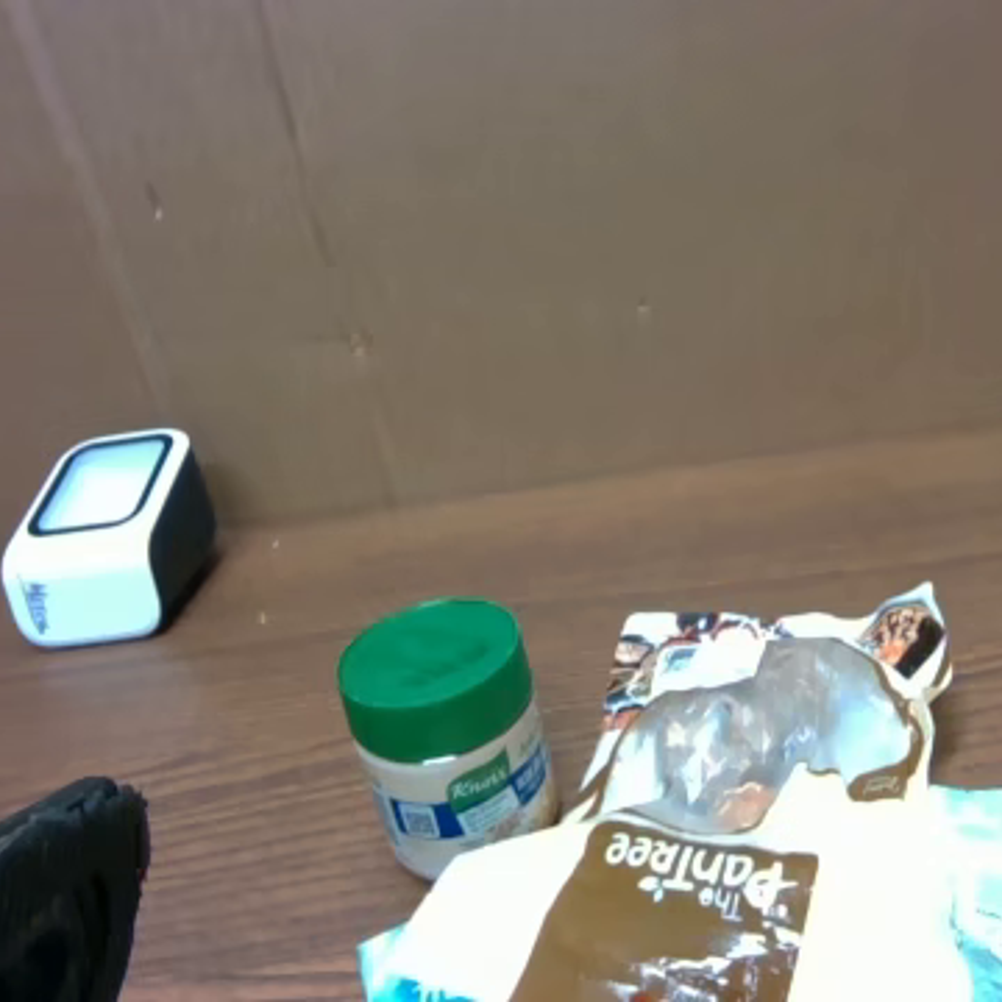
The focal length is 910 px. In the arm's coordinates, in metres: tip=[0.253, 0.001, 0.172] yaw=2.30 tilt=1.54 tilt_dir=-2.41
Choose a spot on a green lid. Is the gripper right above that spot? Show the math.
Green lid: at (435, 672)
Where the gripper would land: below the picture
Gap right in the picture ≈ -0.076 m
Gap up in the picture ≈ 0.176 m
Picture right, in the arm's axes = (cos(yaw), sin(yaw)) = (cos(2.30), sin(2.30)) = (-0.666, 0.746)
Picture up, in the arm's axes = (-sin(yaw), cos(yaw)) = (-0.746, -0.666)
Move = gap right × picture right + gap up × picture up = -0.076 × (-0.666, 0.746) + 0.176 × (-0.746, -0.666) = (-0.081, -0.174) m
Target = tip + move = (0.253, 0.001) + (-0.081, -0.174) = (0.172, -0.173) m
Length of the move = √((-0.081)² + (-0.174)²) = 0.192 m
Lined up (within 0.02 m)? 0.192 ≥ 0.02, so no
